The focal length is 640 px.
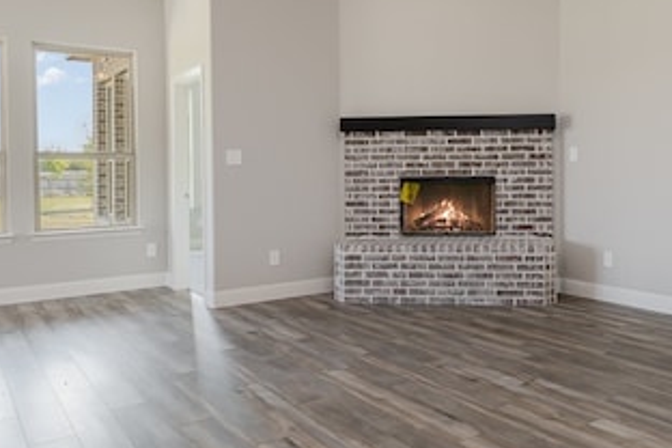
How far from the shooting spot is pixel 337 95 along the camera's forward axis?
5.81 meters

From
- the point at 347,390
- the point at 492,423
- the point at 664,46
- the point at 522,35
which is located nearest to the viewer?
the point at 492,423

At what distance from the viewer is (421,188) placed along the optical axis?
5.76 m

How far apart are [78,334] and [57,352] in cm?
41

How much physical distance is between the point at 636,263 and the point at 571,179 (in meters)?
0.92

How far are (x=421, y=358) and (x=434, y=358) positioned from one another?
0.25 feet

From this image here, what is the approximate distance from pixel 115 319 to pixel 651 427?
3918mm

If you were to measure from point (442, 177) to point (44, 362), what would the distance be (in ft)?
10.5

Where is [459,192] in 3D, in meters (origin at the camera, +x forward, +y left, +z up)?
(5.71, -1.15, 0.29)

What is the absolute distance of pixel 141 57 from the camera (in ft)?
20.9

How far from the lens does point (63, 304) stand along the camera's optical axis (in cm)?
585

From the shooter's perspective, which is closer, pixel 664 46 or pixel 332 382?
pixel 332 382

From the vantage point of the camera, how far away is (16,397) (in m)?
3.62

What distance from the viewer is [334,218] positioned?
5873mm

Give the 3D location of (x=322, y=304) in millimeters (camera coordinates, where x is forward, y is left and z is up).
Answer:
(5383, 74, -644)

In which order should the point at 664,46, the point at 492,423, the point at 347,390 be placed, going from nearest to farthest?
the point at 492,423 → the point at 347,390 → the point at 664,46

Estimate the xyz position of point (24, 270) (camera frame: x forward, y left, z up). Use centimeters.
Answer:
(604, 256, -36)

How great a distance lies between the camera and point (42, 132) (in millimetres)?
6115

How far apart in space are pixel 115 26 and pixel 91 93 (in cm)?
65

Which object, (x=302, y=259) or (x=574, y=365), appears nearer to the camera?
(x=574, y=365)

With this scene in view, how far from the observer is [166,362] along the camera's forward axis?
4.04 metres

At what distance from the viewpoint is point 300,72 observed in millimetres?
5641

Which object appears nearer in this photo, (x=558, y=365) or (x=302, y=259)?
(x=558, y=365)
